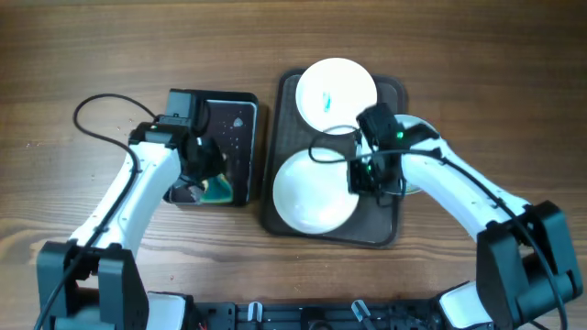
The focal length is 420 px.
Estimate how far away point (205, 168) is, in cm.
75.3
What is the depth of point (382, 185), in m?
0.75
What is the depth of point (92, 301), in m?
0.45
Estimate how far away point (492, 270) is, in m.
0.44
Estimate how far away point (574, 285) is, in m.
0.45
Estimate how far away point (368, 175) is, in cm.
76.2
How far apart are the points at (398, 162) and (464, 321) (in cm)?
26.2
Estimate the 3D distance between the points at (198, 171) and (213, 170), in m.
0.03
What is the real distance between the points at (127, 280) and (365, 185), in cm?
46.9
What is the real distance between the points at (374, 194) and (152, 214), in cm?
41.4
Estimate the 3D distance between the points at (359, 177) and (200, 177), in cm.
29.1
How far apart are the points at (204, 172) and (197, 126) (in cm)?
10.9
